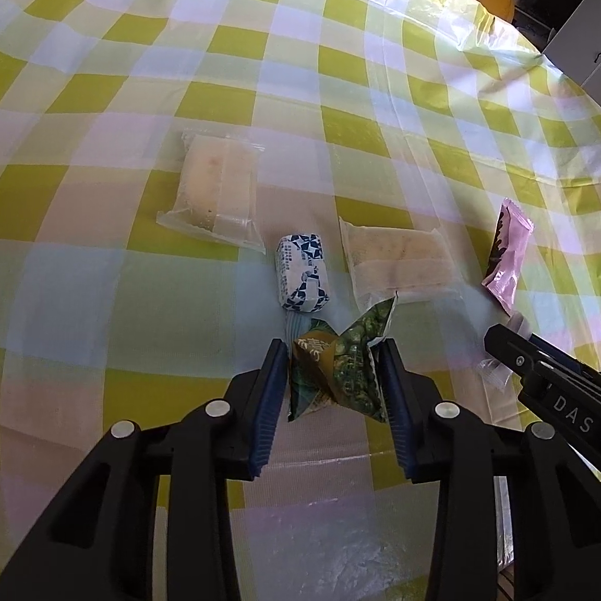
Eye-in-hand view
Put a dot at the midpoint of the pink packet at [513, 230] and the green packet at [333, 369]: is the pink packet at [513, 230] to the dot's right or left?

Right.

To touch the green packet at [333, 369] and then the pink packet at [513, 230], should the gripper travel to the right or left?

Right.

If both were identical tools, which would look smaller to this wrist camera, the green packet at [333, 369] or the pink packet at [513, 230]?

The pink packet.

